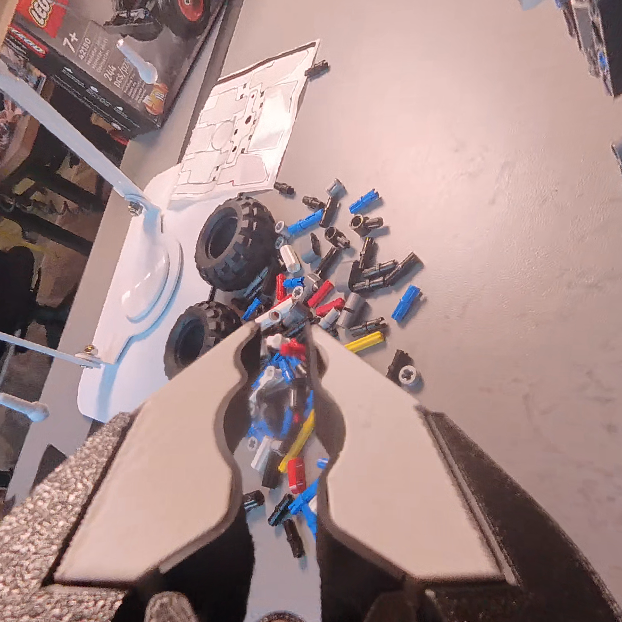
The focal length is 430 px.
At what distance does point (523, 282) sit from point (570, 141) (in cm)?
5.3

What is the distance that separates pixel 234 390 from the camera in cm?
9.9

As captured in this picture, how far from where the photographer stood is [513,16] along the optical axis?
20.9cm

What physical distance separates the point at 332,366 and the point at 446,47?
189 mm

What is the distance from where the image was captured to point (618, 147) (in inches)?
5.59

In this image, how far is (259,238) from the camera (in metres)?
0.246

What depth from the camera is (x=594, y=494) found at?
119mm

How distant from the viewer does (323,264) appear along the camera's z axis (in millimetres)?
222

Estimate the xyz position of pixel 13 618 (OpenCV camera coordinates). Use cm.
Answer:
(-4.1, 4.2, 5.0)

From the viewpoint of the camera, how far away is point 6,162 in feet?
5.003

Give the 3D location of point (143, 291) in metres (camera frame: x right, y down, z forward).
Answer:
(-0.130, -0.012, 0.331)

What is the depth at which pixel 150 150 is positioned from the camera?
46.2 centimetres

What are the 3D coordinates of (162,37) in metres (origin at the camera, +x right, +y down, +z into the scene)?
(-0.138, -0.242, 0.429)

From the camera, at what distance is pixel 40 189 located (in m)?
2.417

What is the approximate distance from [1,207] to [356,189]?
1889 millimetres
